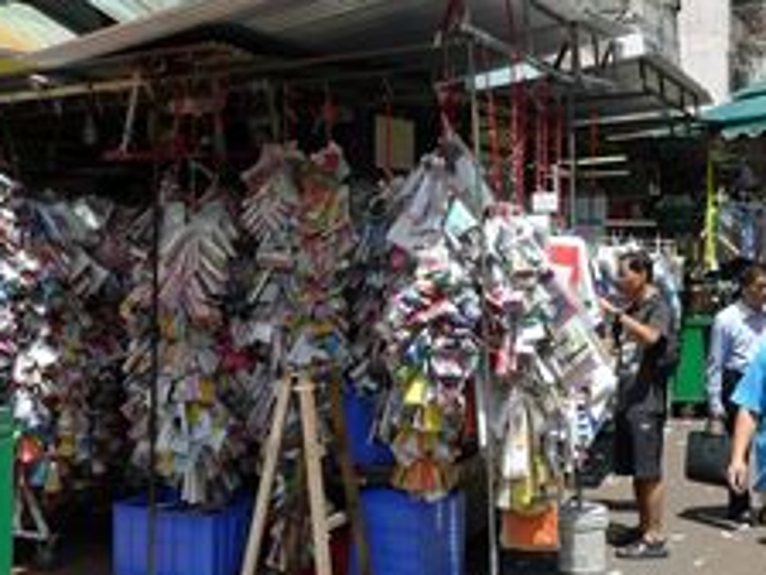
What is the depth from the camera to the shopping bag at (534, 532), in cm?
642.2
